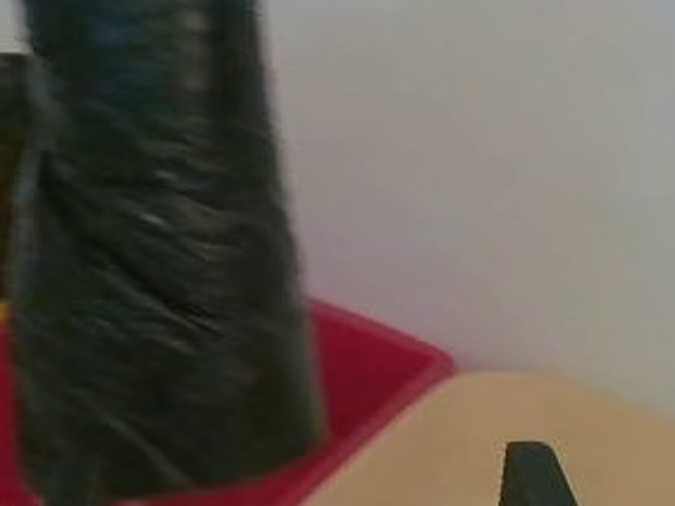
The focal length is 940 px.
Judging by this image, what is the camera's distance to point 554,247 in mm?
445

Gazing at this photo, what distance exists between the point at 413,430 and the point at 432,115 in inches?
5.97

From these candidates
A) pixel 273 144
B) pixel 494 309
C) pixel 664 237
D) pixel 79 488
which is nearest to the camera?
pixel 79 488

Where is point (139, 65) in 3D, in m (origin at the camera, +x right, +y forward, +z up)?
(-0.036, 0.168, 0.033)

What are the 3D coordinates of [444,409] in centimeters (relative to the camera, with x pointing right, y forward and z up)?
(4.8, 42.4, -7.1)

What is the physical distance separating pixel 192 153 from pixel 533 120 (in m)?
0.289

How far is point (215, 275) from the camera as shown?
176mm

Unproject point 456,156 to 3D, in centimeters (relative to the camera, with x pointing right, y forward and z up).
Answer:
(5.6, 45.5, 4.6)

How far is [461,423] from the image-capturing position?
0.438 metres

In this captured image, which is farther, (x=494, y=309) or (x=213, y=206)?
(x=494, y=309)

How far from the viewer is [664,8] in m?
0.395

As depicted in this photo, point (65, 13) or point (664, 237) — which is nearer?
point (65, 13)

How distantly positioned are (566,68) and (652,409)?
0.162 metres

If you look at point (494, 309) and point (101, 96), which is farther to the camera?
point (494, 309)

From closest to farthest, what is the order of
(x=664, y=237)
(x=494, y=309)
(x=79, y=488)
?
(x=79, y=488), (x=664, y=237), (x=494, y=309)

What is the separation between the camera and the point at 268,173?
0.596 feet

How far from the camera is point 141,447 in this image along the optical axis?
7.05 inches

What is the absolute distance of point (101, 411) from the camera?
0.179 m

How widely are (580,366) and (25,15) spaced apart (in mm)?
345

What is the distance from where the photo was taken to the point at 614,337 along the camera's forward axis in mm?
444

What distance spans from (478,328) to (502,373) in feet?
0.119

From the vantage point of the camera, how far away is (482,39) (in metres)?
0.434

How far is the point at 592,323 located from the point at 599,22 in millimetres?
136
